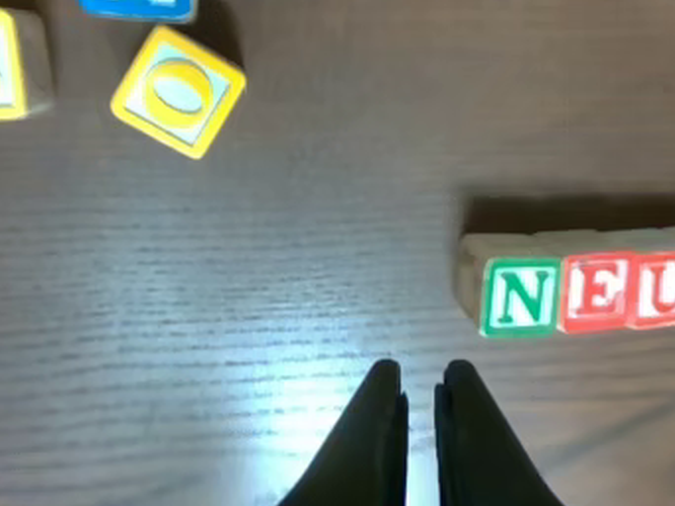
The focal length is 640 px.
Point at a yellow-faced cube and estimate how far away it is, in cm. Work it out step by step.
Location: (180, 89)
Endpoints: (133, 66), (225, 120)
Size in pixels = √((225 - 133)² + (120 - 66)²) = 107 px
Physical size ≈ 3.0 cm
Depth = focal length × physical size / size in pixels = 640 × 3.0 / 107 = 17.9 cm
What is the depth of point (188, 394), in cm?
23.7
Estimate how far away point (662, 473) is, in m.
0.305
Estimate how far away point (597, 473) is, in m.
0.295
